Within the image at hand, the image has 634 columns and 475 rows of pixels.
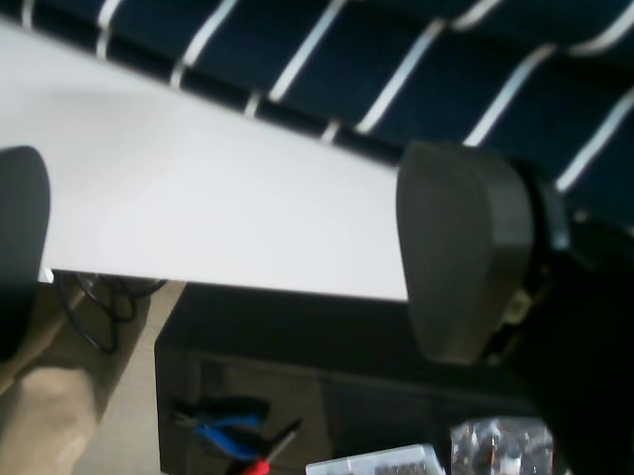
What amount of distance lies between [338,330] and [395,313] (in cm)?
7.3

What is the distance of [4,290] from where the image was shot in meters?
0.079

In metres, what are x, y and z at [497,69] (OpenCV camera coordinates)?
(0.054, -0.052, 0.164)

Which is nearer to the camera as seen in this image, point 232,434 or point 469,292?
point 469,292

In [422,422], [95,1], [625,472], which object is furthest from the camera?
[422,422]

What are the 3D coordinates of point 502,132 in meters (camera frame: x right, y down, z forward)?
(0.058, -0.034, 0.170)

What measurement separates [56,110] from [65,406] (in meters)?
0.538

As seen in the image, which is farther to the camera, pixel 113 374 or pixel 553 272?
pixel 113 374

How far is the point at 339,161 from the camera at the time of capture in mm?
181

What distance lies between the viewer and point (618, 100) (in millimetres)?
166

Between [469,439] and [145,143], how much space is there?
20.40 inches

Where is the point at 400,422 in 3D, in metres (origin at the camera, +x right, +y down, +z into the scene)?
(0.087, 0.201, 0.587)

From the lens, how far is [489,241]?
0.074 m

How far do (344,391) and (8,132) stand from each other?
1.559ft

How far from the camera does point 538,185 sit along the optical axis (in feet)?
0.254

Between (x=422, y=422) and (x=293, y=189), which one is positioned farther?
(x=422, y=422)

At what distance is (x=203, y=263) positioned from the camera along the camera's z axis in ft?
0.661

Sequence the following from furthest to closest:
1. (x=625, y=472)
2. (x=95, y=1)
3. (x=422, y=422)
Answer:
(x=422, y=422), (x=95, y=1), (x=625, y=472)

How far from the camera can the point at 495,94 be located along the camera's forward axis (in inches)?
6.56

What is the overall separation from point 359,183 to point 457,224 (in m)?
0.105

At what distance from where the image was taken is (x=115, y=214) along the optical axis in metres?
0.196

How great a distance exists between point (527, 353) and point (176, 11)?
0.454 feet

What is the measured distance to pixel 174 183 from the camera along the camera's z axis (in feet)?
0.618
